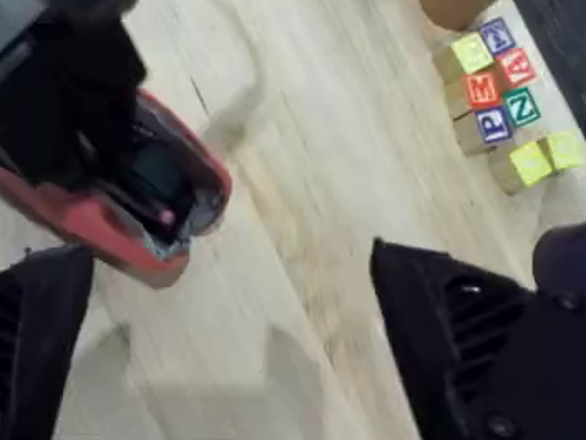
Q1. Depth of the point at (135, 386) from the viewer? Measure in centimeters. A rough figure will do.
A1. about 43 cm

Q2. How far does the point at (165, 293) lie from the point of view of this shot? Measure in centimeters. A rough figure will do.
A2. about 44 cm

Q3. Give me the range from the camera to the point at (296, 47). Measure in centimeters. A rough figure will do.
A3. about 51 cm

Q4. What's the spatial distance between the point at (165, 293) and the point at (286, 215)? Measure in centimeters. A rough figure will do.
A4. about 11 cm

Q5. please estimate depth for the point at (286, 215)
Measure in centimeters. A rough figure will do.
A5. about 48 cm

